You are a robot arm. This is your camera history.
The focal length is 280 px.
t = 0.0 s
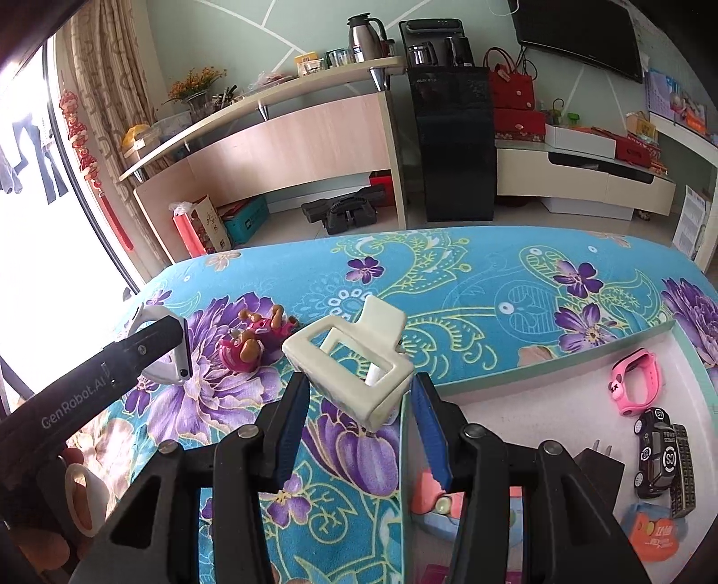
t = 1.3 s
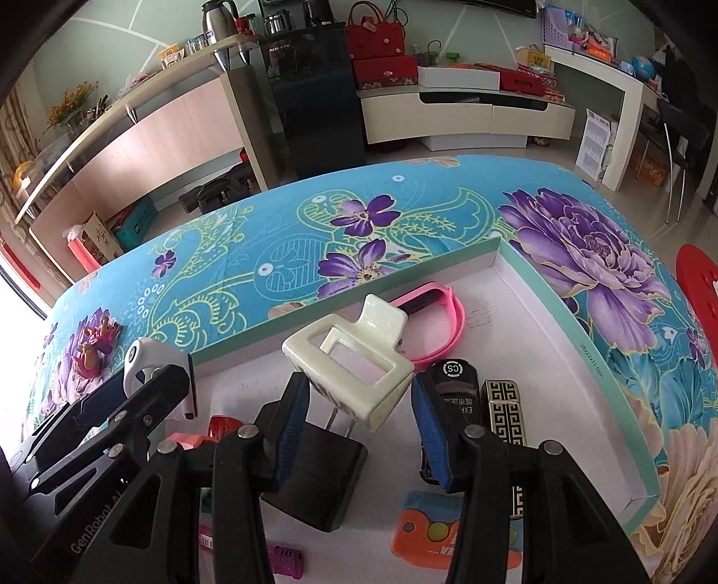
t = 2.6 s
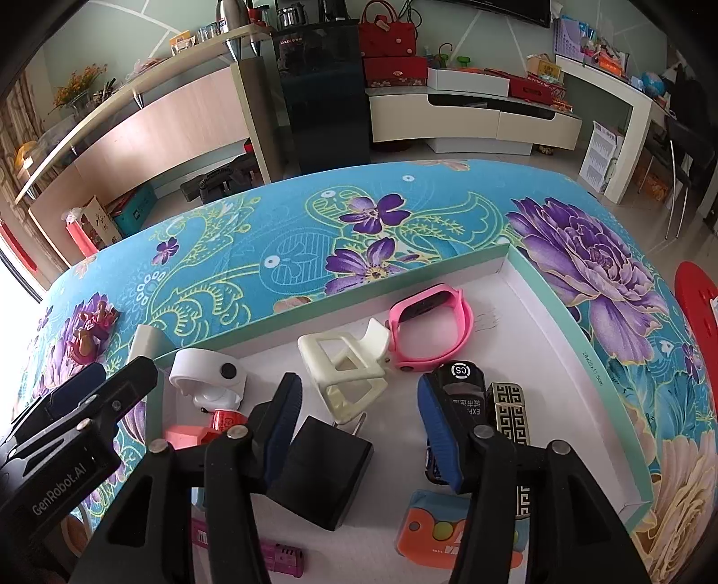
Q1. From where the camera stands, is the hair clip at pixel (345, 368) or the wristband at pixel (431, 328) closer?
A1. the hair clip

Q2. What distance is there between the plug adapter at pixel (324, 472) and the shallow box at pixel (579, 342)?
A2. ~7.0 inches

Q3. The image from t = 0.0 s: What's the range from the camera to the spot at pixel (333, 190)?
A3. ~60.0 inches

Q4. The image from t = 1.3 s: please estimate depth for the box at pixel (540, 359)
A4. ~6.2 inches

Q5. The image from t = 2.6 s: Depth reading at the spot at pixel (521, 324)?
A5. ~7.0 inches

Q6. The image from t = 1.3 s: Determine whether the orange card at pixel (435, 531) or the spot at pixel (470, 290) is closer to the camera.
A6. the orange card at pixel (435, 531)

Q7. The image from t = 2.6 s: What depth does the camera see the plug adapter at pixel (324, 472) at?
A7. ~4.6 inches

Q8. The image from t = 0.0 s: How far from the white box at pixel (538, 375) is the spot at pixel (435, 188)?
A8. ~43.9 inches

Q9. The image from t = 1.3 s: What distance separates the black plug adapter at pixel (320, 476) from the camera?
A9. ~4.6 inches

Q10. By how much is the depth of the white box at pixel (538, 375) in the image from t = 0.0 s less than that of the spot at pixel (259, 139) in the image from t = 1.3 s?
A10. 27.0 inches

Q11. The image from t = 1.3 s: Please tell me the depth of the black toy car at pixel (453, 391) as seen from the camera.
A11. ~5.3 inches

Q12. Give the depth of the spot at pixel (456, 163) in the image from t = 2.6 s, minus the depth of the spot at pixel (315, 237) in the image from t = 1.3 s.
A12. 1.8 inches

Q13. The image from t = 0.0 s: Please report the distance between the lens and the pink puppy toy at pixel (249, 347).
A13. ~9.3 inches

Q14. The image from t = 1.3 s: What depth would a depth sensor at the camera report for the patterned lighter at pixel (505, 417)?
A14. ~4.8 inches

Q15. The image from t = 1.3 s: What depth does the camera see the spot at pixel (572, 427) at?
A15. ~4.9 inches

